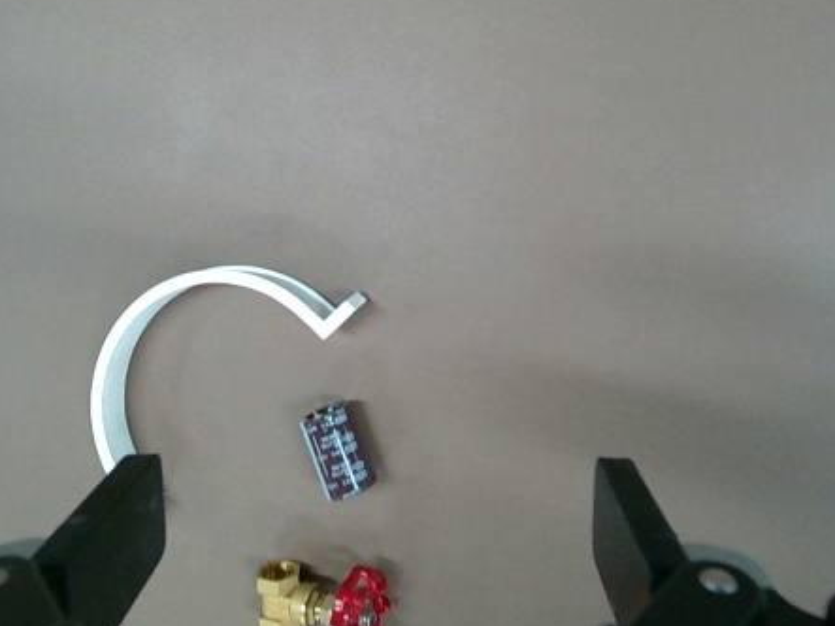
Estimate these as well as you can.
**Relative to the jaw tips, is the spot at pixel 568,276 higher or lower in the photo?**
higher

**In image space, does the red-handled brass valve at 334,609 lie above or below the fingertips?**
below

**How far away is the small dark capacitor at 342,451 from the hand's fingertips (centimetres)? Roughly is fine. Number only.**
24

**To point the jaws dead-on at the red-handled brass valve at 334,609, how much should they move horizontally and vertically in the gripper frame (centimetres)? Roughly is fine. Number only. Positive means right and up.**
[-4, -16]

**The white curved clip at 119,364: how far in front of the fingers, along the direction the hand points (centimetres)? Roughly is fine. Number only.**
26

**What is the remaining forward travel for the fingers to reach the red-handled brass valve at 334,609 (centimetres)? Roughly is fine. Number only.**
20

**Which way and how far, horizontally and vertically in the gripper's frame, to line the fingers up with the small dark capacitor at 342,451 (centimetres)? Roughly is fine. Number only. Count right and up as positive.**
[-3, -8]

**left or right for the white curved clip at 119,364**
left

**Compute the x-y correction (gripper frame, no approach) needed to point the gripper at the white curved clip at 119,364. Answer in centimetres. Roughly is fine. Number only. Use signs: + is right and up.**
[-17, -5]

